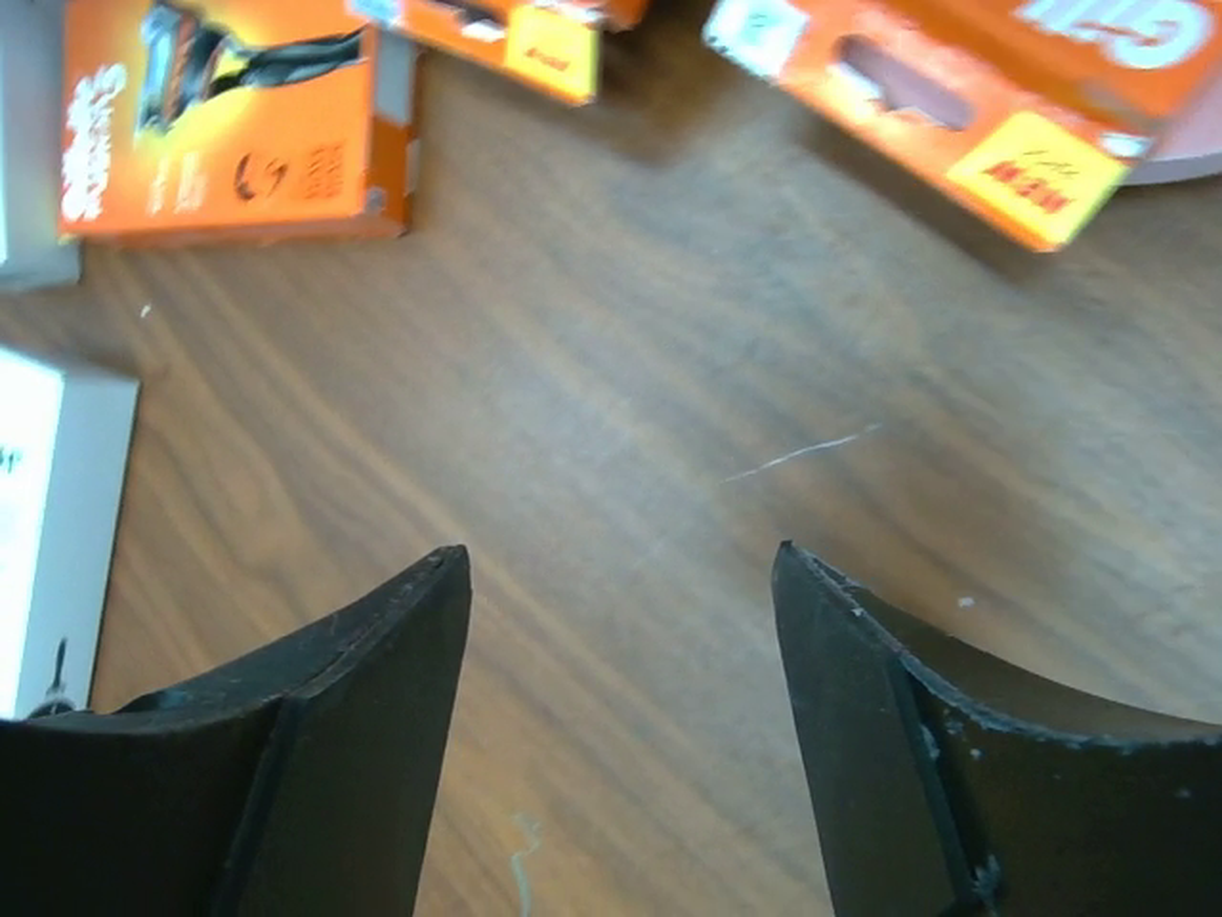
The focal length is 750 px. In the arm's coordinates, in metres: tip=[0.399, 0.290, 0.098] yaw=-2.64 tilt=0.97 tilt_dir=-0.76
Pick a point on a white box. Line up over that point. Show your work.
White box: at (65, 415)
Spot straight below the gripper: (734, 538)
Gap right in the image ≈ -0.286 m
Gap up in the image ≈ 0.045 m
Image right, in the arm's axes = (cos(yaw), sin(yaw)) = (cos(-2.64), sin(-2.64)) = (-0.877, -0.481)
Image up, in the arm's axes = (-sin(yaw), cos(yaw)) = (0.481, -0.877)
Move = gap right × image right + gap up × image up = -0.286 × (-0.877, -0.481) + 0.045 × (0.481, -0.877) = (0.272, 0.098) m
Target = tip + move = (0.399, 0.290) + (0.272, 0.098) = (0.671, 0.388) m
Distance to move = √(0.272² + 0.098²) = 0.289 m
Lined up before moving (within 0.02 m)? 0.289 ≥ 0.02, so no
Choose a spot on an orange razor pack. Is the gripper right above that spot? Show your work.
Orange razor pack: at (541, 42)
Spot straight below the gripper: (734, 538)
Gap right in the image ≈ -0.042 m
Gap up in the image ≈ 0.136 m
Image right, in the arm's axes = (cos(yaw), sin(yaw)) = (cos(-2.64), sin(-2.64)) = (-0.877, -0.481)
Image up, in the arm's axes = (-sin(yaw), cos(yaw)) = (0.481, -0.877)
Move = gap right × image right + gap up × image up = -0.042 × (-0.877, -0.481) + 0.136 × (0.481, -0.877) = (0.102, -0.099) m
Target = tip + move = (0.399, 0.290) + (0.102, -0.099) = (0.501, 0.191) m
Distance to move = √(0.102² + (-0.099)²) = 0.142 m
Lined up (within 0.02 m)? 0.142 ≥ 0.02, so no
